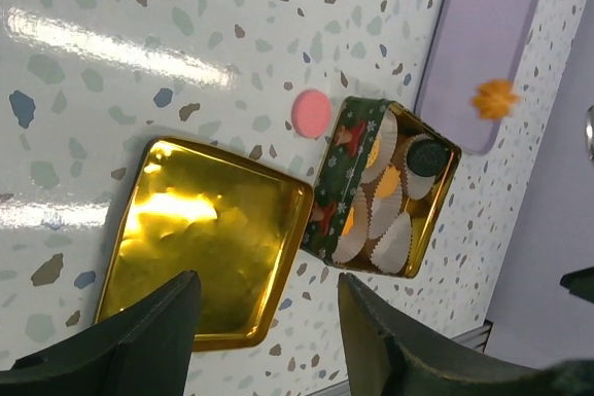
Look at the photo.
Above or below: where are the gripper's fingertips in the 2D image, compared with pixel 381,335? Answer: Above
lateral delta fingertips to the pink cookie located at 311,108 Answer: Right 30 mm
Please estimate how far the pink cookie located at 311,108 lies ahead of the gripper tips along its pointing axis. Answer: ~242 mm
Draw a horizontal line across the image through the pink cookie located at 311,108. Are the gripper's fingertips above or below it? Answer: Below
